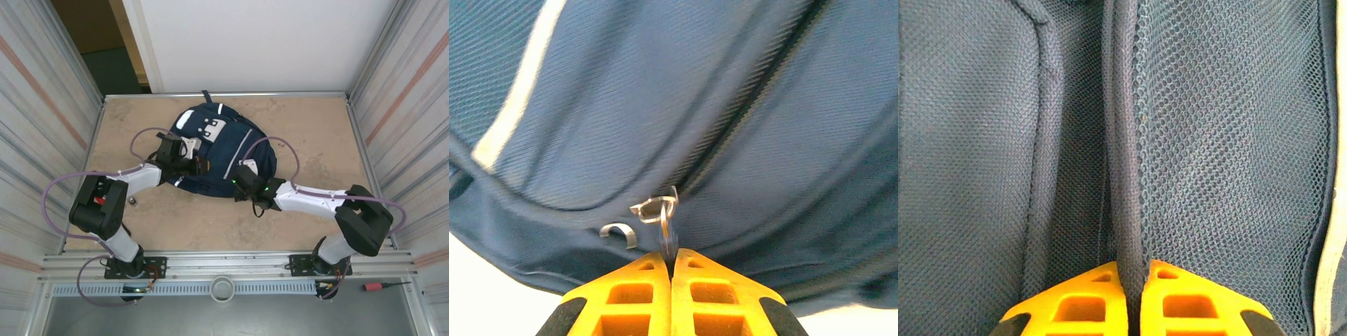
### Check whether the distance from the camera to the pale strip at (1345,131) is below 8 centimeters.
No.

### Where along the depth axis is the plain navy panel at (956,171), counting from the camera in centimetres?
9.0 centimeters.

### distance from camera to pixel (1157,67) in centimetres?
8.7 centimeters.

